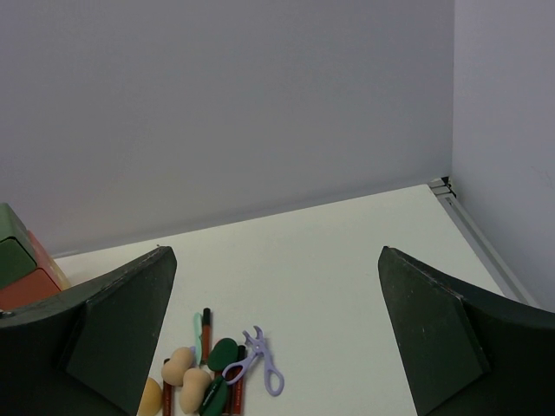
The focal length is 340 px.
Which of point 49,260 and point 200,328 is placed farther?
point 49,260

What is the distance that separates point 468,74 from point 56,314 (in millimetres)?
693

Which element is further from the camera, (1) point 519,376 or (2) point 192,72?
(2) point 192,72

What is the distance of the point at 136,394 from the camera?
110 millimetres

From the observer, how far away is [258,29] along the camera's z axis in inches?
23.71

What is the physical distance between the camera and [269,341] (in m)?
0.515

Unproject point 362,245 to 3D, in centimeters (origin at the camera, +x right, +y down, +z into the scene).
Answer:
(16.3, 7.2, 63.5)

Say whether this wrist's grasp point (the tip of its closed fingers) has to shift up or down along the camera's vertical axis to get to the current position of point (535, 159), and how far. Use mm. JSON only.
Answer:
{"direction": "up", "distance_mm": 85}

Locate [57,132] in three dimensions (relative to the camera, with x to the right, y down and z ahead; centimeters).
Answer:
(-46.1, -15.9, 71.9)

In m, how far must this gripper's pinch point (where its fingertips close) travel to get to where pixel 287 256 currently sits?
0.521

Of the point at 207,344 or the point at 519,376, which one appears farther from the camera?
the point at 207,344

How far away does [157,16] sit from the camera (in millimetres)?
592

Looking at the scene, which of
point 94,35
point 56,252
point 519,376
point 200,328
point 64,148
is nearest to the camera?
point 519,376

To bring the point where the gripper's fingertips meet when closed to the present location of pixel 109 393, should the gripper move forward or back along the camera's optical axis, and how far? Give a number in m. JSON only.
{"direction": "back", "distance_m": 0.056}

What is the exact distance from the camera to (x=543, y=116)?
0.423 meters

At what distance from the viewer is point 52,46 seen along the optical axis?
2.038 feet

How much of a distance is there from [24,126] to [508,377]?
888 millimetres

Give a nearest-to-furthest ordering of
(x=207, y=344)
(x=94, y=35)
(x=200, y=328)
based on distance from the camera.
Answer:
1. (x=207, y=344)
2. (x=200, y=328)
3. (x=94, y=35)

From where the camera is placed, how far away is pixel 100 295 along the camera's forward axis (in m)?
0.090

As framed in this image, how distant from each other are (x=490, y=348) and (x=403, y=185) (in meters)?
0.762

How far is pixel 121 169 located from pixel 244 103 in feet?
1.055

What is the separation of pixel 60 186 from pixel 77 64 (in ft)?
0.999

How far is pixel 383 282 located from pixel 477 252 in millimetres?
514

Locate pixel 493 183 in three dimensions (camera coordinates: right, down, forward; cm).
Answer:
(37.4, -4.0, 57.7)

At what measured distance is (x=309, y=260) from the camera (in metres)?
0.640

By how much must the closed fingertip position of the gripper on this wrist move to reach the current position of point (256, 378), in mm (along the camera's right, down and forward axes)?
(-25, 217, 321)

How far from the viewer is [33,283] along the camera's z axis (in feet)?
1.931
